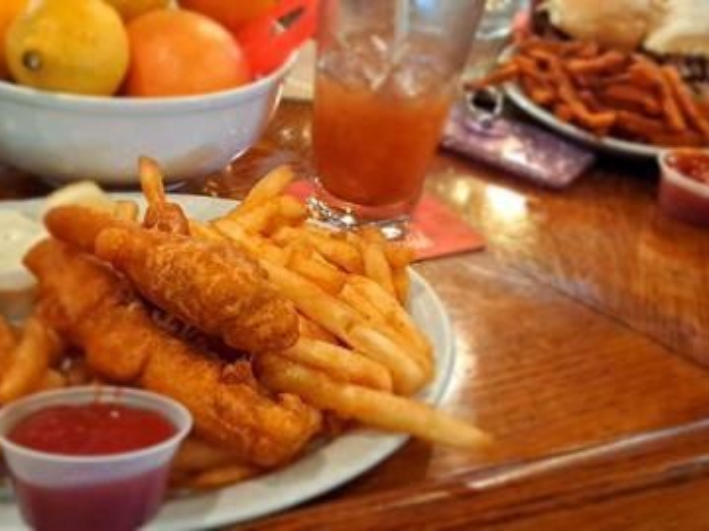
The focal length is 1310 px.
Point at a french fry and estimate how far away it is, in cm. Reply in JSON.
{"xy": [369, 406], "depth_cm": 51.9}
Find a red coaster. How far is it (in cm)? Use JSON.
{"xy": [424, 227], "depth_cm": 68.7}
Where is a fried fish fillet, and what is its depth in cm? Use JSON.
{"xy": [164, 358], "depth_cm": 46.4}
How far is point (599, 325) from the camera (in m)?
0.721
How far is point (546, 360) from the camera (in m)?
0.676
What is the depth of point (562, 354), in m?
0.686
